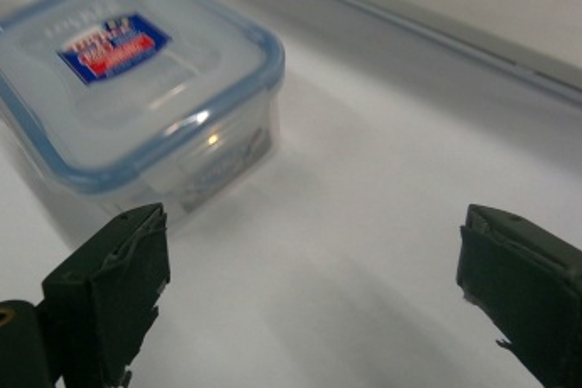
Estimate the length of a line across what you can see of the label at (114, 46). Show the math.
True size: about 3.5 cm
Endpoints: (71, 68), (152, 27)
Apparent size = sqrt((152 - 71)^2 + (68 - 27)^2) = 91 px
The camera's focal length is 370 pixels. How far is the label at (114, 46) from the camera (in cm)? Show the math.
Distance from the camera = focal length * true size / apparent size = 370 * 3.5 / 91 = 14.2 cm
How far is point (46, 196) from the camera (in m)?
0.171
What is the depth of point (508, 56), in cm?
18.4
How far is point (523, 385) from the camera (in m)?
0.115
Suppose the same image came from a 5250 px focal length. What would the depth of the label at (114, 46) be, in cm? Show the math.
Distance from the camera = focal length * true size / apparent size = 5250 * 3.5 / 91 = 201.9 cm
